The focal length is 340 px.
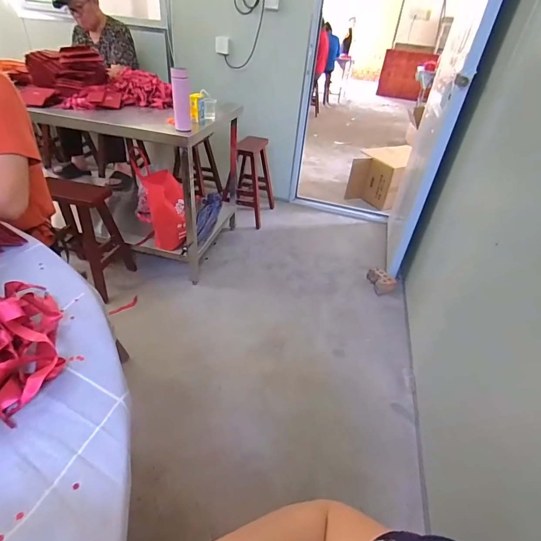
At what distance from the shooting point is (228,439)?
1203mm

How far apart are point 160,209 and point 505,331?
4.672ft

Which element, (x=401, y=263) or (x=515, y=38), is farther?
(x=401, y=263)

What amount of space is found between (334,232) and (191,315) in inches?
47.01

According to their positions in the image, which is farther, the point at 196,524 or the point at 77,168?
the point at 77,168

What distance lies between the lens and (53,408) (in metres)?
0.365

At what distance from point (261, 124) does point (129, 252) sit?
4.226 feet

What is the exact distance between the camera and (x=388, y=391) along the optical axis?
1351 millimetres

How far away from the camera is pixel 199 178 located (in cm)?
219.2

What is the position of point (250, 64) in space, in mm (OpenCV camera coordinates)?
(-126, -1312, 2167)

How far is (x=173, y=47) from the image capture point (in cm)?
219.4

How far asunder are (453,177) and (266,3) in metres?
1.448

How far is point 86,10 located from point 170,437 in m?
2.197

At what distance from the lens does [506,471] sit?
0.851m

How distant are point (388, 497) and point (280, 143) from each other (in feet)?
6.985

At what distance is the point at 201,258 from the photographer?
6.332 ft

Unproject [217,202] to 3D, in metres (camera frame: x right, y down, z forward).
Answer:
(-0.322, -0.411, 2.055)

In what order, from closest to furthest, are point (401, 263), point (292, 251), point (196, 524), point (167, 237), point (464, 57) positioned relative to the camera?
point (196, 524)
point (464, 57)
point (167, 237)
point (401, 263)
point (292, 251)

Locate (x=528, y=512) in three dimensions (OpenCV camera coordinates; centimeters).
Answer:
(61.6, 57.8, 81.4)

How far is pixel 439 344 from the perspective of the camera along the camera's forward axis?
1.096 meters

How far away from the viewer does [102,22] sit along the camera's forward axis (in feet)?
6.425

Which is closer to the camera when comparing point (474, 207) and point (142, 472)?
point (142, 472)

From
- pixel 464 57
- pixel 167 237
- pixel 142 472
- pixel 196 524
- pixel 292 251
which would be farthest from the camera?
pixel 292 251
